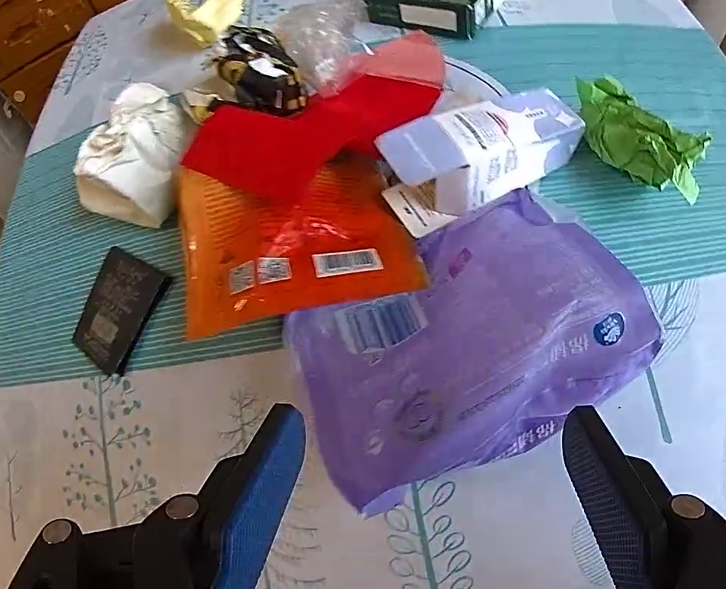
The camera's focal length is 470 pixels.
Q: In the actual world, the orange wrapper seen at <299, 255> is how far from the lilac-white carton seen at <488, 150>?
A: 10.3 centimeters.
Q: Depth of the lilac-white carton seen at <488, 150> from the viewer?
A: 21.5 centimeters.
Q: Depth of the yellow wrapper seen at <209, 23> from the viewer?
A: 33.4 centimeters.
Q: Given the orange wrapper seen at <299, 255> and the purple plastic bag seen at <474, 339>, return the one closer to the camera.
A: The purple plastic bag.
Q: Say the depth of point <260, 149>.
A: 22.3 centimeters.
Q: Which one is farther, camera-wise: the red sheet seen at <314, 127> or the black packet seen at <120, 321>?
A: The black packet.
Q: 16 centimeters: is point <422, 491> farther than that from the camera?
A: Yes.
